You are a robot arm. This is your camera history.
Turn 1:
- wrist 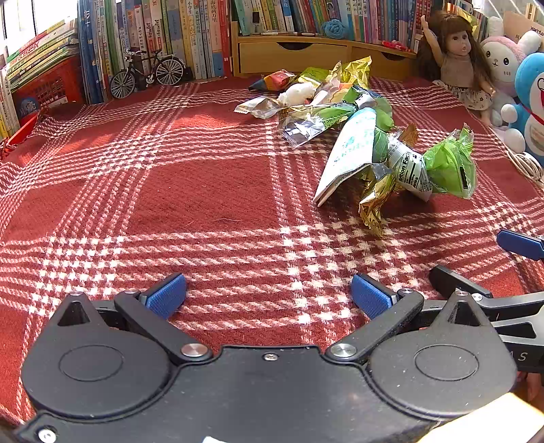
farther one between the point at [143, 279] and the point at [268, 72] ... the point at [268, 72]
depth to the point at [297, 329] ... 130 mm
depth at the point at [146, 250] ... 166 mm
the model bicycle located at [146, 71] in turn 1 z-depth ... 455 mm
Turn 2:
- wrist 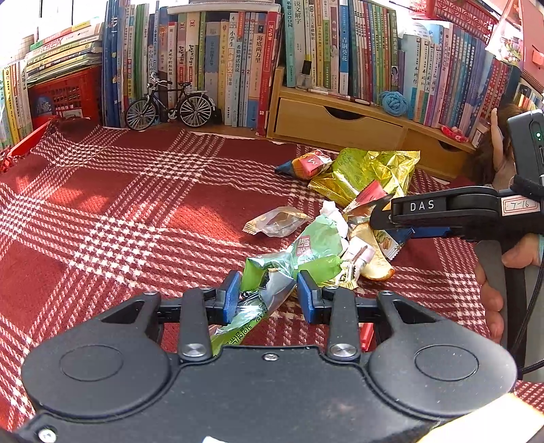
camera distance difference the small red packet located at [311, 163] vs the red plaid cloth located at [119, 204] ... 53 mm
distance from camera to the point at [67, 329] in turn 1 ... 55 mm
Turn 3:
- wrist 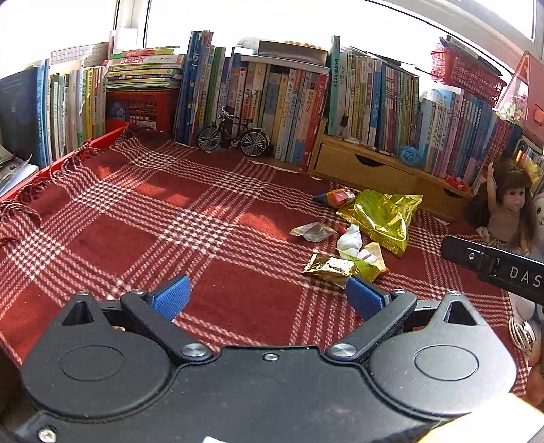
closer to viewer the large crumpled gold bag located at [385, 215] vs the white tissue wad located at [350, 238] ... the white tissue wad
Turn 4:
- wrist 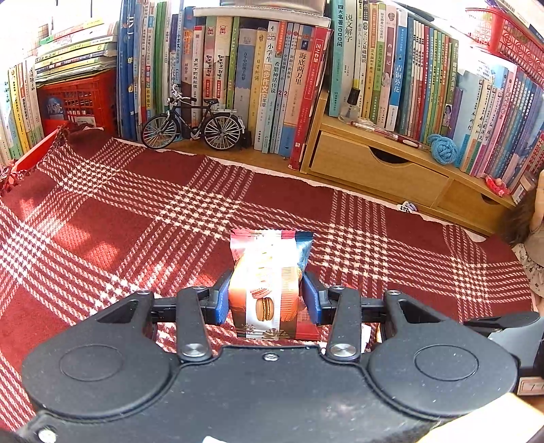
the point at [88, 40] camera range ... 281 mm
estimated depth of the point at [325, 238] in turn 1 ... 176 mm
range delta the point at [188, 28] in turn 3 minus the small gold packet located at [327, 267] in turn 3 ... 341 mm
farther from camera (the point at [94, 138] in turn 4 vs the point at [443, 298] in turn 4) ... the point at [94, 138] in turn 4
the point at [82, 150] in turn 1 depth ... 274 mm
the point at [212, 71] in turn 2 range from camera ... 423 mm
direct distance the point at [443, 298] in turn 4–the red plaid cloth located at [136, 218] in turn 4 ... 404 mm
